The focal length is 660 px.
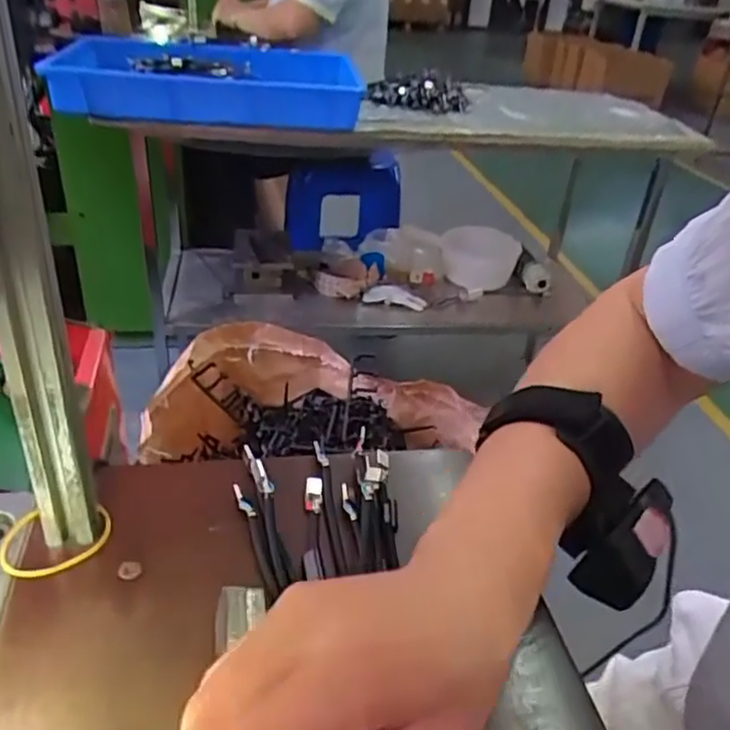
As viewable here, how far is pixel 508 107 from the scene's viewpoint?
4.580ft

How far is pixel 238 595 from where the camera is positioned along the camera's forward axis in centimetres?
26.1

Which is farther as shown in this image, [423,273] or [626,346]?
[423,273]

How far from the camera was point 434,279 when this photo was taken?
1.798 metres

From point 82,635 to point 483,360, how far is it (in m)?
1.523

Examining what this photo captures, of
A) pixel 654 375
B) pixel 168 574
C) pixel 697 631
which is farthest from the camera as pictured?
pixel 697 631

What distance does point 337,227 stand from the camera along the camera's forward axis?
2.338 m

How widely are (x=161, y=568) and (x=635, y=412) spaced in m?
0.251

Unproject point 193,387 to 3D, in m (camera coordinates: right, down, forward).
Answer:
(-0.199, 0.026, 0.766)

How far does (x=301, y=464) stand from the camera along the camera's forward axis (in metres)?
0.355

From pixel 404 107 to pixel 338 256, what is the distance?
25.25 inches

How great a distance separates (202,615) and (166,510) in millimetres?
65

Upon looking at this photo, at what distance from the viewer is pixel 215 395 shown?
75.5 centimetres

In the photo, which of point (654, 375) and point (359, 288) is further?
point (359, 288)

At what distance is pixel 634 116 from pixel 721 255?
161.1 centimetres

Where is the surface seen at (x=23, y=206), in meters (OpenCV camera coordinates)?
(-0.115, -0.053, 0.221)

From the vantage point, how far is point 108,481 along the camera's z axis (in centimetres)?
33.3

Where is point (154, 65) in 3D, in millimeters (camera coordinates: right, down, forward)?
(-392, -559, 1229)

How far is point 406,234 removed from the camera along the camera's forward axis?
180.9 centimetres

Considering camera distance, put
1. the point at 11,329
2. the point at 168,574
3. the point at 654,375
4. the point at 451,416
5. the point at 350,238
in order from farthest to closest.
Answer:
the point at 350,238 → the point at 451,416 → the point at 654,375 → the point at 168,574 → the point at 11,329

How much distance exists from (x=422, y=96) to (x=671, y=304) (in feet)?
3.965

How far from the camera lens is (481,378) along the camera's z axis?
175.1cm

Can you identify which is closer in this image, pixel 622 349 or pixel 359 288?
pixel 622 349
